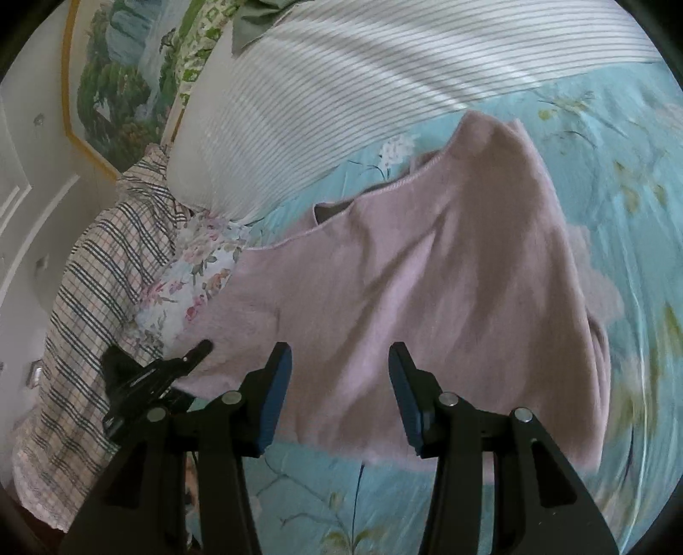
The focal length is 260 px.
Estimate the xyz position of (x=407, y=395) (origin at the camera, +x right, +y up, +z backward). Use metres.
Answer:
(0.024, -0.041, -0.087)

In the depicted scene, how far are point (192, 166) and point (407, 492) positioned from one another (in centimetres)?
74.6

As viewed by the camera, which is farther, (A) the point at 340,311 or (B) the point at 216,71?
(B) the point at 216,71

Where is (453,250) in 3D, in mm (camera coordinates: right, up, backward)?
(91, 25, -198)

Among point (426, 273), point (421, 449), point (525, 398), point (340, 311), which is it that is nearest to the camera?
point (421, 449)

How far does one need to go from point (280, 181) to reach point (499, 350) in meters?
0.514

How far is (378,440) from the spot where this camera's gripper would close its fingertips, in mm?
84

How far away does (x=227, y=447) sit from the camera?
0.182 ft

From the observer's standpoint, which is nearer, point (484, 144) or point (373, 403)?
point (373, 403)

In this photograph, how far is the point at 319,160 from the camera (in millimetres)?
451

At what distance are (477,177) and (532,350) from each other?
0.169m

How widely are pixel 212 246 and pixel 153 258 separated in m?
0.218

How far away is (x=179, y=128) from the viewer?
50.5 cm

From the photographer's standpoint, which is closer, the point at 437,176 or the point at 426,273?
the point at 426,273

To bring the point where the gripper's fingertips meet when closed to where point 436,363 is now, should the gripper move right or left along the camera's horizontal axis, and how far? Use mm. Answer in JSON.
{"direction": "right", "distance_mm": 63}

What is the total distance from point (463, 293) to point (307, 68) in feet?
1.270

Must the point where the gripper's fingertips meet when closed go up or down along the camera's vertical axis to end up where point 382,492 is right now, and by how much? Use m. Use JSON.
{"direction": "down", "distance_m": 0.118}

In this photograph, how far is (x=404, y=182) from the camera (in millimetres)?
277

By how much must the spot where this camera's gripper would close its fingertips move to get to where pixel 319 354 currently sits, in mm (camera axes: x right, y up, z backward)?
(-22, -33, -116)

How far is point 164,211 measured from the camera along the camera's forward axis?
0.689 meters

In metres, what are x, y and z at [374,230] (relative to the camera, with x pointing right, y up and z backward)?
(0.038, 0.056, -0.285)

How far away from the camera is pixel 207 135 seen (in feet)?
1.513

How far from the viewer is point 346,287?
10.58 inches

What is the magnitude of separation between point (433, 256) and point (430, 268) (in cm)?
1.3

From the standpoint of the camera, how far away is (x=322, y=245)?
0.342m

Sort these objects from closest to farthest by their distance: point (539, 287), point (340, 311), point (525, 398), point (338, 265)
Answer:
point (525, 398), point (539, 287), point (340, 311), point (338, 265)

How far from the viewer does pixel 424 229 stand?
23.5 centimetres
